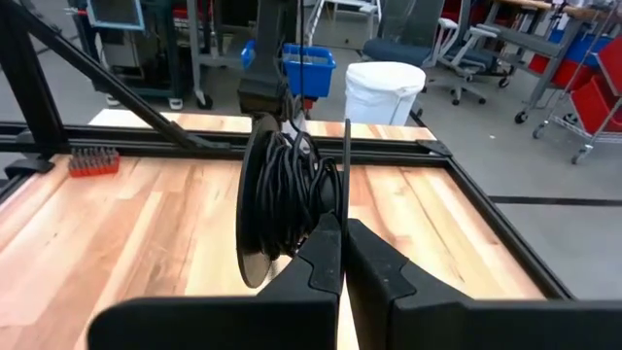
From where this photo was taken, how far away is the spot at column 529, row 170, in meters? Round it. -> It's about 2.2m away.
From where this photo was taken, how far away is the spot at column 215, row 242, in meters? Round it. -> It's about 0.4m away.
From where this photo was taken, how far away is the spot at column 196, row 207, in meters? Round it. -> It's about 0.5m away.
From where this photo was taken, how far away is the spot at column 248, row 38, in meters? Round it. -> It's about 2.9m away.
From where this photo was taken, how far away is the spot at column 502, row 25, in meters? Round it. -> It's about 3.5m away.
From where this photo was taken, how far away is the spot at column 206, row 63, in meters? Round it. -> It's about 2.3m away.
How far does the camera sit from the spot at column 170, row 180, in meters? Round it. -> Its depth is about 0.5m.
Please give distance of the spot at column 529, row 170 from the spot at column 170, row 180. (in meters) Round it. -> Approximately 2.5m.
